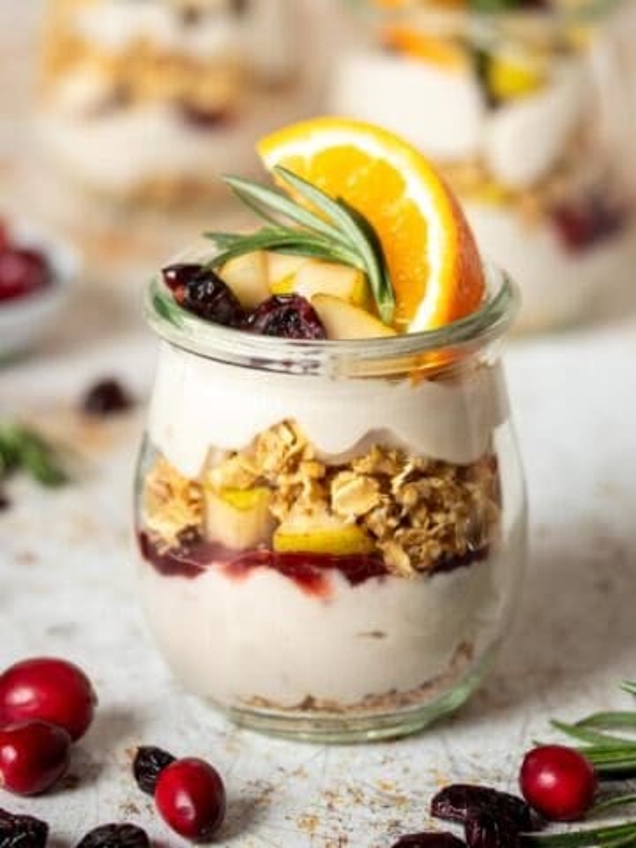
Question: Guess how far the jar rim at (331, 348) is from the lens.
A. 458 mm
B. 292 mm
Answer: A

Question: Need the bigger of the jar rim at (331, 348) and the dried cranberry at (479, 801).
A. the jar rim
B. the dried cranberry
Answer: A

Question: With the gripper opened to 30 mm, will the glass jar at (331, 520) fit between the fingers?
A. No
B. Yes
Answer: A

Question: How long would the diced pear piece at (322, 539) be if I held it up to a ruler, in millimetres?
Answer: 17 mm

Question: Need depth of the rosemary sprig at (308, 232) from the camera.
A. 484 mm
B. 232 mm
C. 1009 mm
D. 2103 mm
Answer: A

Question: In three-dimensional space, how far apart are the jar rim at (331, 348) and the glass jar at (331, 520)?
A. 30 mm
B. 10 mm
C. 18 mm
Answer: A

